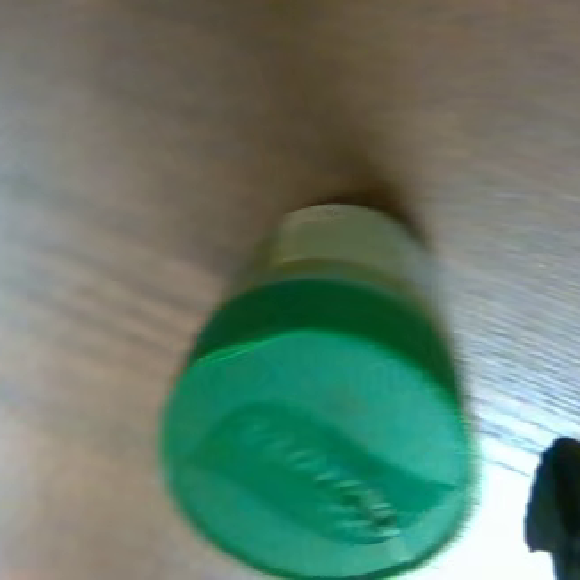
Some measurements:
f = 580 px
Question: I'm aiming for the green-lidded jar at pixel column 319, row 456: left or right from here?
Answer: Right

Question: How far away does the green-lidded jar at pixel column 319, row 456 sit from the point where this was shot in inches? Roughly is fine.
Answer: 4 in

